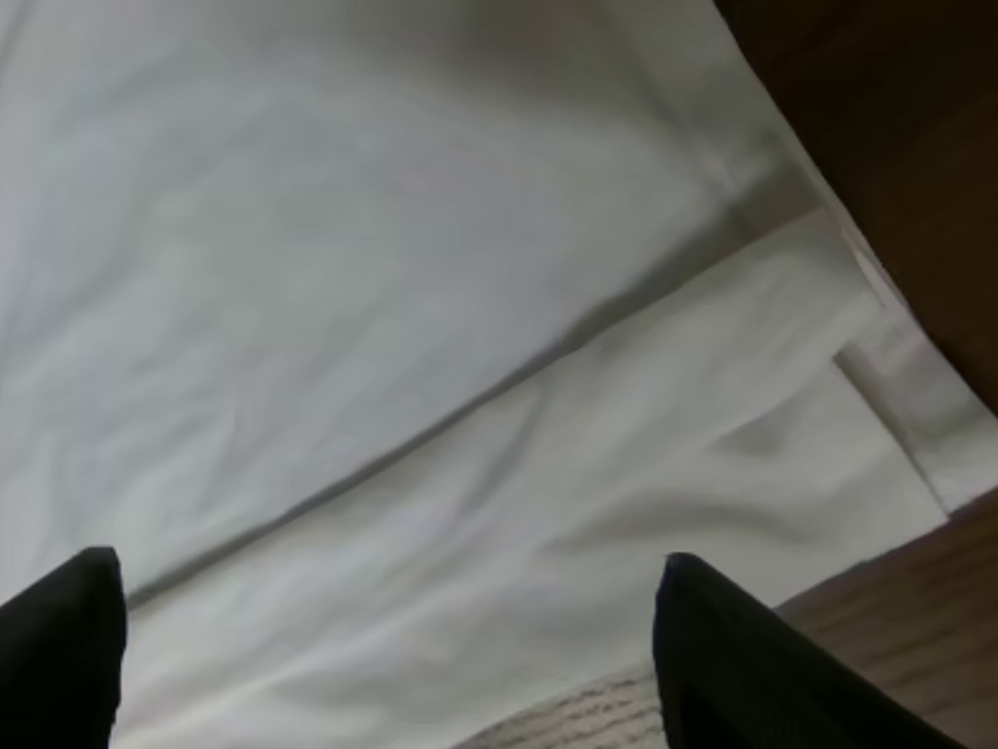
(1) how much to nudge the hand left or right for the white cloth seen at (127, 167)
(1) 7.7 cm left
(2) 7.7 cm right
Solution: (1)
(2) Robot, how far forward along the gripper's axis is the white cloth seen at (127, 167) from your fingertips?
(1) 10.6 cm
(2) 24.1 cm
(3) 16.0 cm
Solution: (3)
